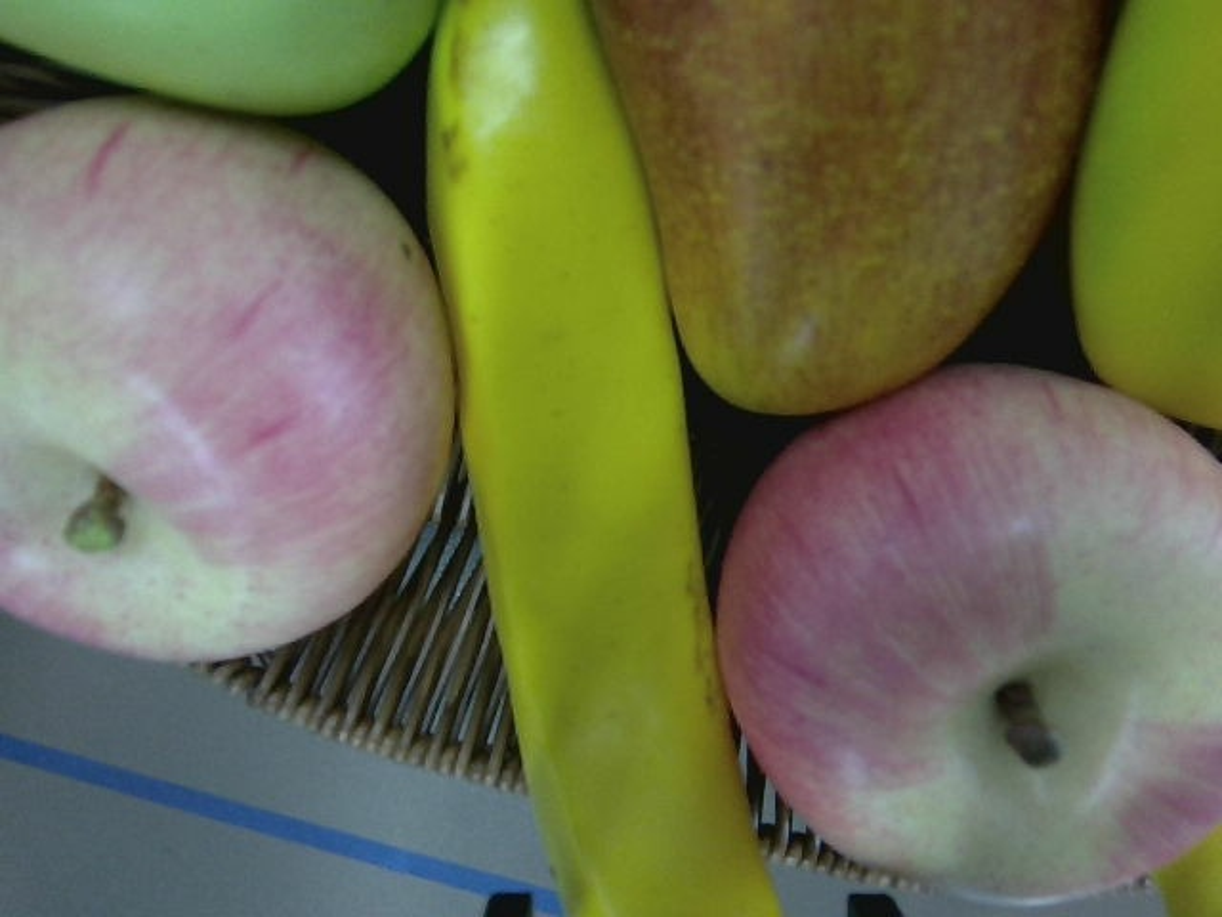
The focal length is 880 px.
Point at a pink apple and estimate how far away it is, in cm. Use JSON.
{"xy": [226, 344], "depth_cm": 10.6}
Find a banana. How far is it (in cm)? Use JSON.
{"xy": [541, 220], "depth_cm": 12.1}
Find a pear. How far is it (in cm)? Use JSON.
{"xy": [860, 161], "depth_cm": 10.2}
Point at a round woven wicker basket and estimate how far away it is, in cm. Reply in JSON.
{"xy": [401, 679], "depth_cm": 18.1}
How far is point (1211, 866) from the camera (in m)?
0.127
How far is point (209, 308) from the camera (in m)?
0.105
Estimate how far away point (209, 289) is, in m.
0.105
